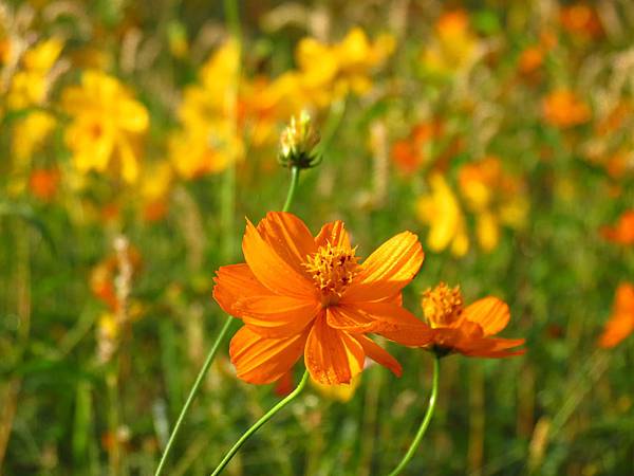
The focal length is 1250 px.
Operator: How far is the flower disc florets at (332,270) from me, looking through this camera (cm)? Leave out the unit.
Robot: 31.3
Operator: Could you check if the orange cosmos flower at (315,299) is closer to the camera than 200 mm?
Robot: no
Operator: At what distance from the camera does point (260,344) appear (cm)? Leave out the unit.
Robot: 28.9
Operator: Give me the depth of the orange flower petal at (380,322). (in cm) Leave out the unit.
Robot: 28.8
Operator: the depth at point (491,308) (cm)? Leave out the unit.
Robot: 32.0
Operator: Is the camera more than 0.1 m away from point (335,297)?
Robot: yes
